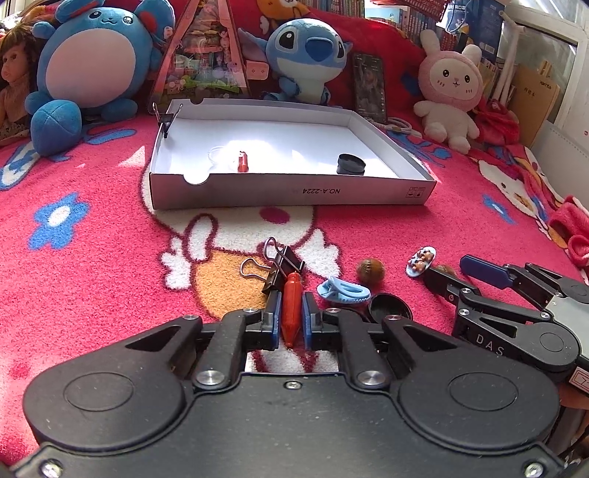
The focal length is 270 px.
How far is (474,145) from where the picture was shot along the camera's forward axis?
0.559 m

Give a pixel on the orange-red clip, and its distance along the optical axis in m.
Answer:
(292,313), 0.128 m

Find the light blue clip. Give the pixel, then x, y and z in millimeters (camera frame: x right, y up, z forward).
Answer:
[342, 291], at (32, -38, 171)

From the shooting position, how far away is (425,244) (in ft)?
0.826

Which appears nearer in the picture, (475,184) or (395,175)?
(395,175)

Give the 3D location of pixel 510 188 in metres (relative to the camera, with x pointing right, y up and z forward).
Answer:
(0.463, 0.092, 0.442)

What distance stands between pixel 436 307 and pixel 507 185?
0.453 metres

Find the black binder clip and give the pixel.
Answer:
(284, 267)

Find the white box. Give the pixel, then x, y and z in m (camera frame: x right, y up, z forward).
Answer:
(295,188), at (0.002, 0.038, 0.235)

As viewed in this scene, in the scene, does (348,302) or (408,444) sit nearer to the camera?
(408,444)

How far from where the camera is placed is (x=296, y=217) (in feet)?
0.784

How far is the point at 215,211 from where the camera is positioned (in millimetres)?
222

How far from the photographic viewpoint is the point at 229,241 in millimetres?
202

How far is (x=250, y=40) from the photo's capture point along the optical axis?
16.03 inches

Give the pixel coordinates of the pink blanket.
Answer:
(92, 287)

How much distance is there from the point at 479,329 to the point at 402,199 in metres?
0.188

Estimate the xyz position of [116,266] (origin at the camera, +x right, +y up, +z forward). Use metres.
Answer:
(-0.121, -0.024, 0.160)

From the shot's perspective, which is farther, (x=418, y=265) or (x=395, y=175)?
(x=395, y=175)

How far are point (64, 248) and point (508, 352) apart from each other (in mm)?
300

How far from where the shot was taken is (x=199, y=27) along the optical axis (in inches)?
12.71

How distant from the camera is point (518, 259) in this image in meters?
0.267

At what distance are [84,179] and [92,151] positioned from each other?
63 millimetres
